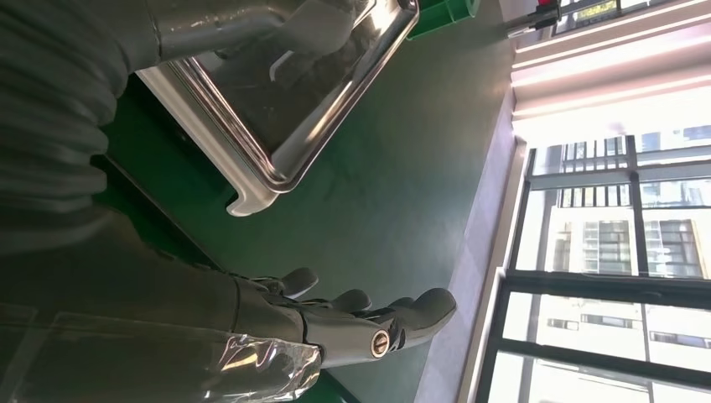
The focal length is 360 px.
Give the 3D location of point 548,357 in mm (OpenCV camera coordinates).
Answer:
(1130, 877, 2079)

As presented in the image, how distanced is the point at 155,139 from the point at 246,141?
76 millimetres

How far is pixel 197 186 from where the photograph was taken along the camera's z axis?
0.902 ft

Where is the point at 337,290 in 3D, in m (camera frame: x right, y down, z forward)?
(-0.019, 0.095, 0.407)

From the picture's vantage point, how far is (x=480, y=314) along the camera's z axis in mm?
2204

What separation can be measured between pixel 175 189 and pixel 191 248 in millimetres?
46

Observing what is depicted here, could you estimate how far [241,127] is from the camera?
0.225m

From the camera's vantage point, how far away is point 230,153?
226 mm

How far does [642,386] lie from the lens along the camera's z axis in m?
1.825

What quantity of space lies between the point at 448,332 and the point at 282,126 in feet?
6.310

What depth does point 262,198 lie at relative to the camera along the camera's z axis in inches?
9.67

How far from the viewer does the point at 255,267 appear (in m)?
0.315

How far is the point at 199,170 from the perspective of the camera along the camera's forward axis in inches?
10.88

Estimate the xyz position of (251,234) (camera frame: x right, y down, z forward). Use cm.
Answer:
(-8.9, 2.5, 31.3)

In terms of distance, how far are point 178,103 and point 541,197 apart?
3069 mm

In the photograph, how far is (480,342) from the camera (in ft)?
6.880

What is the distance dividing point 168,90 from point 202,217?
0.349ft

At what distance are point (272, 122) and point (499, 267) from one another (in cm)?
237.3
